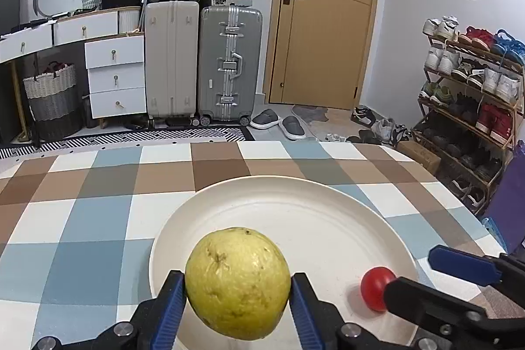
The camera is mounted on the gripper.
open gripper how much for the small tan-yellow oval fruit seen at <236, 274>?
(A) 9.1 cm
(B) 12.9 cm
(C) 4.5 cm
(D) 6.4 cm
(C) 4.5 cm

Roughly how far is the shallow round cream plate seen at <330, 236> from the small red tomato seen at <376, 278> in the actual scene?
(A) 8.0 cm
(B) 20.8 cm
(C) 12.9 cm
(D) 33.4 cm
(A) 8.0 cm

